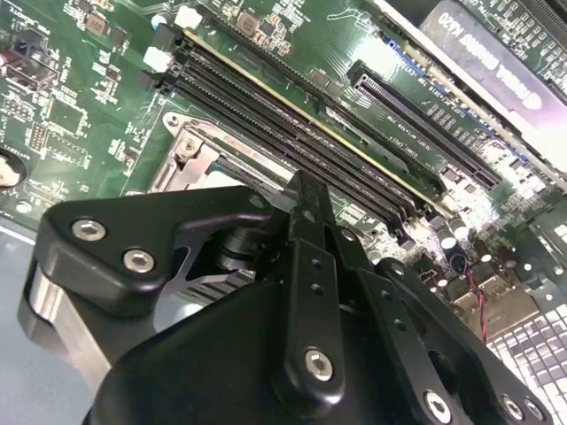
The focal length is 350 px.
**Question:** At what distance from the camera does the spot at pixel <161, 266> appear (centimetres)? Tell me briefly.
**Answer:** Roughly 7.3cm from the viewpoint.

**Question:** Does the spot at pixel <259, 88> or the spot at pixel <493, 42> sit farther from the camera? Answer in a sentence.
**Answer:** The spot at pixel <259, 88> is the more distant one.

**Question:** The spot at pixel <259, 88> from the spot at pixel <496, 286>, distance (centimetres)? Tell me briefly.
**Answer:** Roughly 17.8cm.

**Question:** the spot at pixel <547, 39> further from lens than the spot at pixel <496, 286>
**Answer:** No.

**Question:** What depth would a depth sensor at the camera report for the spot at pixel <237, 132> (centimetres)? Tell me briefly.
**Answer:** 17.3cm or so.

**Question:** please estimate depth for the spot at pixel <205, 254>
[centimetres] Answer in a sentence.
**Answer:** I'd say 10.7cm.

